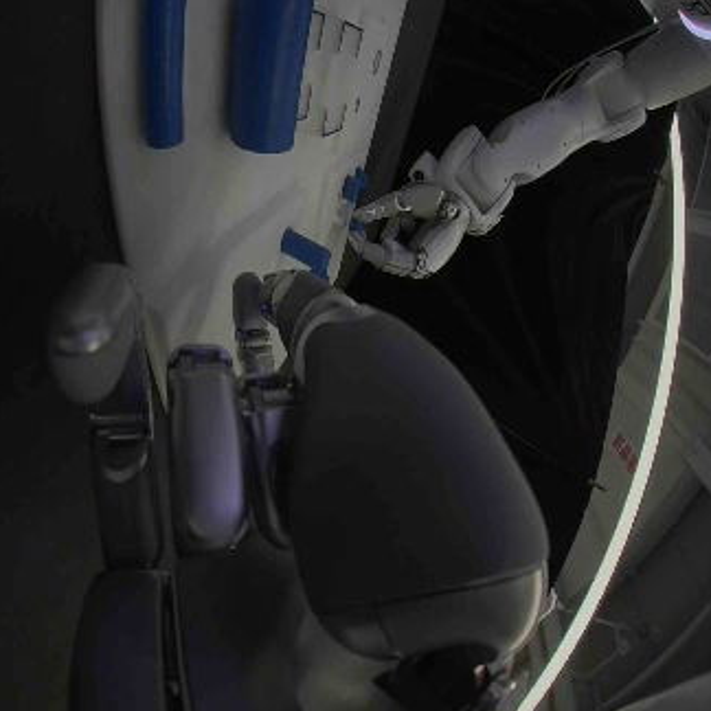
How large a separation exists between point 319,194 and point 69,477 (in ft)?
0.875

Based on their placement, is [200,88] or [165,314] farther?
[165,314]

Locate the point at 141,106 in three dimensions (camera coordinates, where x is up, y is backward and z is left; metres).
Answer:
(0.068, -0.068, 0.070)

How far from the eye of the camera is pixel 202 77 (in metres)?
0.088

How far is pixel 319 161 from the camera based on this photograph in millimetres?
238

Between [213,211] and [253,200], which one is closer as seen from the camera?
[213,211]

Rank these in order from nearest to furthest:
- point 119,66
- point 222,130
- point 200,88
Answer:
point 119,66, point 200,88, point 222,130

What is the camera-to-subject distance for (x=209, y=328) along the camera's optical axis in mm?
165

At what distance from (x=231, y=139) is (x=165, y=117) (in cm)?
4.9

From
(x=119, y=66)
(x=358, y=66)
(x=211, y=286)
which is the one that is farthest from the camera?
(x=358, y=66)

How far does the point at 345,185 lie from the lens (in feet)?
1.060

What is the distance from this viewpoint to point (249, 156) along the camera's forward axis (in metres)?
0.142

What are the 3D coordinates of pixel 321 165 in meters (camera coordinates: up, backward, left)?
(0.138, -0.246, 0.028)

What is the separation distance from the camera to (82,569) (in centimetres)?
10.7

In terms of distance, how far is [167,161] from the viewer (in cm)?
9.1

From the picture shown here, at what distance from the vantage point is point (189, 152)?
0.100m

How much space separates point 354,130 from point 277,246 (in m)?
0.158

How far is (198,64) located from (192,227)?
0.198 feet

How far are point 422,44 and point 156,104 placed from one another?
62.0 cm

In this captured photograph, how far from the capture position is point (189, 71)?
8.0 cm

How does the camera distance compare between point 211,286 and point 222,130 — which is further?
point 211,286

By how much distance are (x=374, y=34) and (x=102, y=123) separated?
0.856 ft

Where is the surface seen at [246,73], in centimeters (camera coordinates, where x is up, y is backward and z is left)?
(9.3, -9.4, 4.2)
